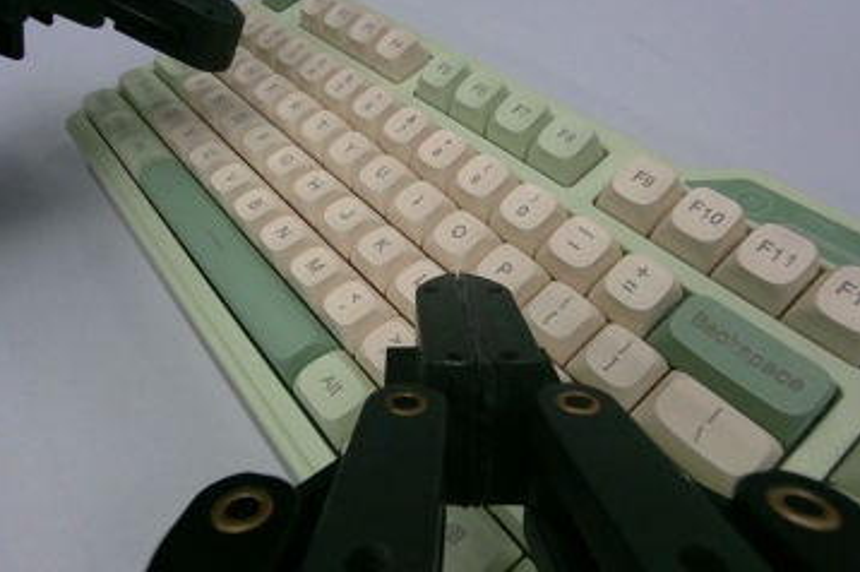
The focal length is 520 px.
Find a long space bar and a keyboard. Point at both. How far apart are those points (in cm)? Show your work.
Long space bar: at (287, 332), depth ~ 14.8 cm
Keyboard: at (344, 169), depth ~ 18.1 cm
Difference in the image plane ~ 5.5 cm
Depth difference = 18.1 - 14.8 = 3.3 cm
Distance = sqrt(difference in the image plane**2 + depth difference**2) = sqrt(5.5**2 + 3.3**2) = 6.4 cm
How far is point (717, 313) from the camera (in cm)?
12.3
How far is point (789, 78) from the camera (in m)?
0.215
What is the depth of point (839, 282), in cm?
11.9
